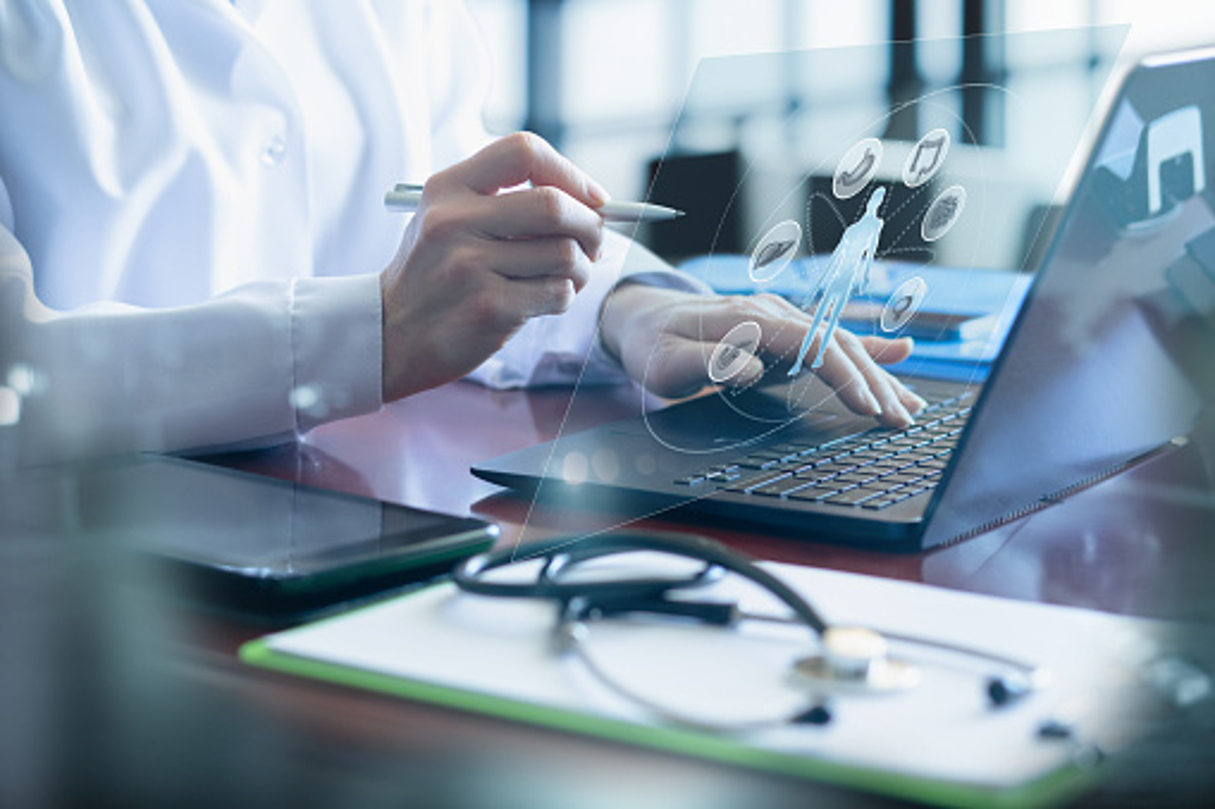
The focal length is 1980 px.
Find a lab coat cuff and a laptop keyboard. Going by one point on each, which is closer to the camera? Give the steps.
Lab coat cuff: pixel (335, 349), depth ≈ 114.7 cm
Laptop keyboard: pixel (848, 464), depth ≈ 95.0 cm
Comparison: 95.0 < 114.7
Answer: laptop keyboard
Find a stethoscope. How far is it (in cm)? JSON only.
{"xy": [669, 595], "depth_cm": 76.9}
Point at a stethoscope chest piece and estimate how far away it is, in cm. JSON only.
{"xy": [855, 664], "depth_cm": 68.6}
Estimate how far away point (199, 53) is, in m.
1.394
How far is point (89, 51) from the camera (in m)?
1.353
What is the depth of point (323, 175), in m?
1.526
